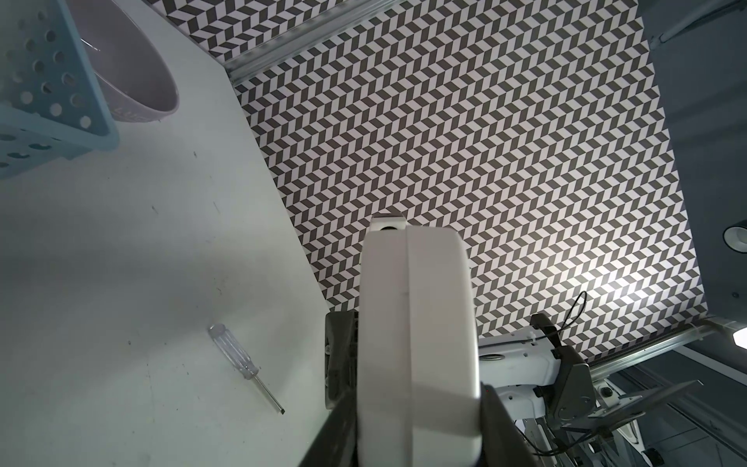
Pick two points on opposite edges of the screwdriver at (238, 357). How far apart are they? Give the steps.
Physical span ≈ 15.6 cm
Opposite edges: (212, 324), (282, 414)
Span in pixels = √((282 - 212)² + (414 - 324)²) = 114 px
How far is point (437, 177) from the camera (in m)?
0.665
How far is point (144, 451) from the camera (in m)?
0.209
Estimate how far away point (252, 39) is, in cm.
58.3
